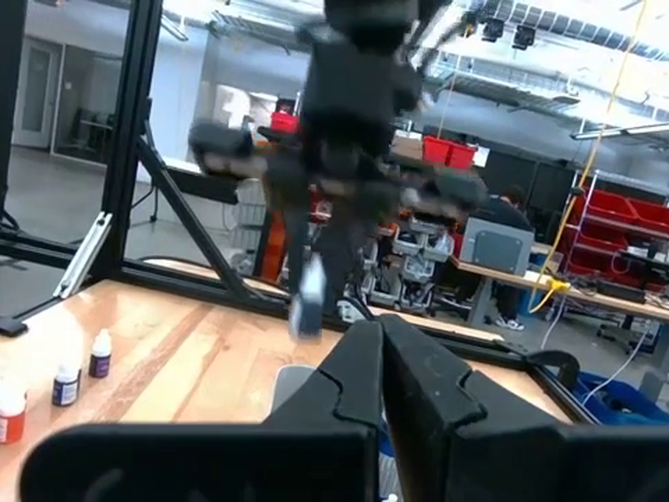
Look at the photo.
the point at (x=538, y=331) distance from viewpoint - 338 cm.
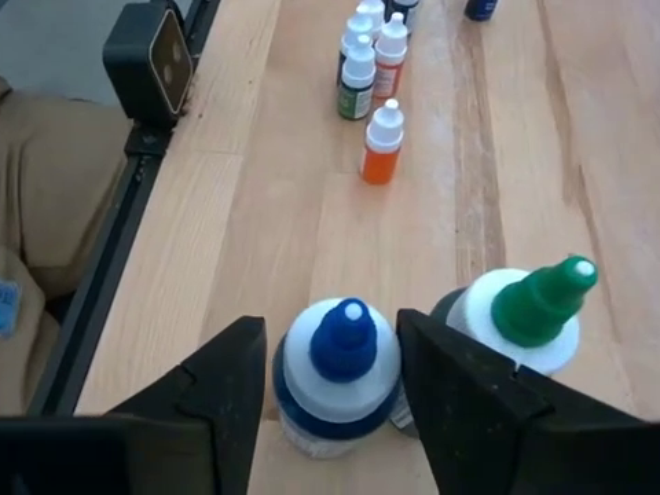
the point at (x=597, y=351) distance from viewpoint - 21 cm.
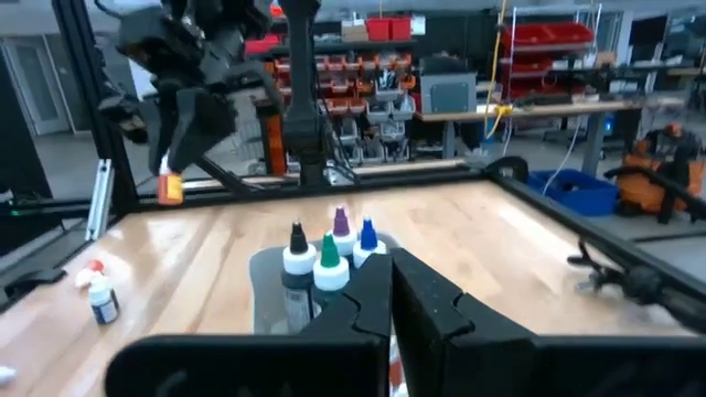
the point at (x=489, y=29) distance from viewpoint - 431 cm.
